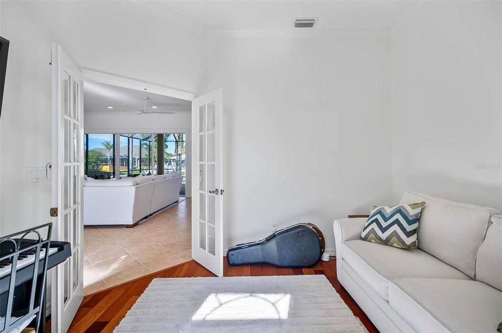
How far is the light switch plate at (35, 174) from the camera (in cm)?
171.2
